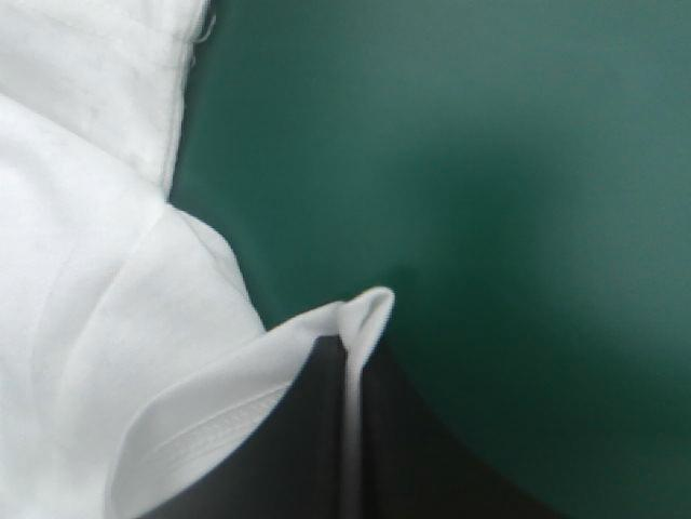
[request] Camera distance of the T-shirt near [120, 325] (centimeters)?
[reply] 13.7
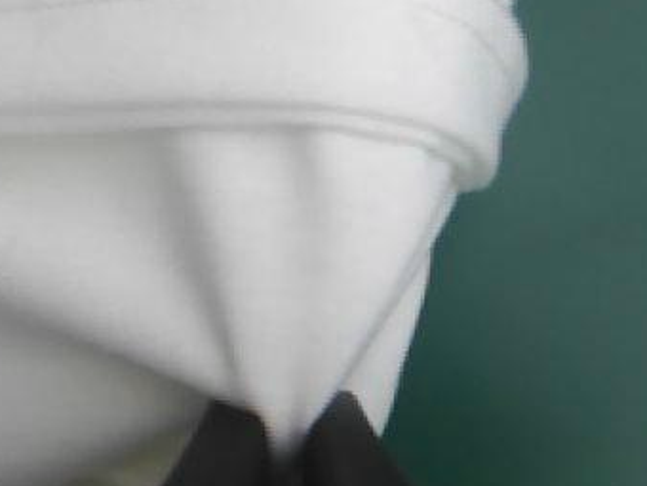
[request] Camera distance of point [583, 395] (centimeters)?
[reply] 22.2
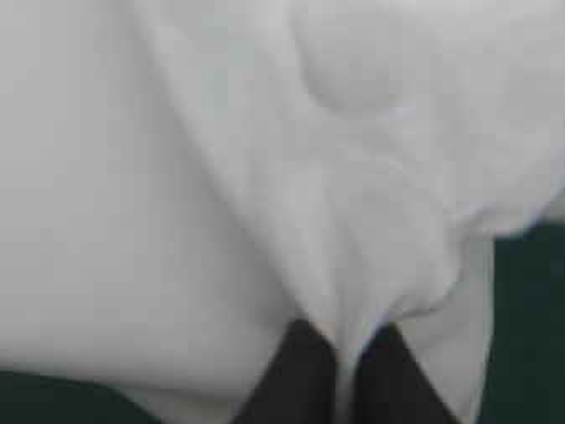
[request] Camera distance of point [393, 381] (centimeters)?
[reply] 9.9
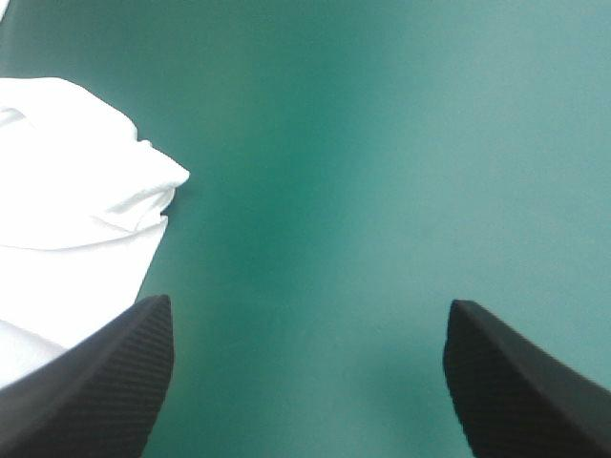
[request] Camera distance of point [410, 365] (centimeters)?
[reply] 33.3
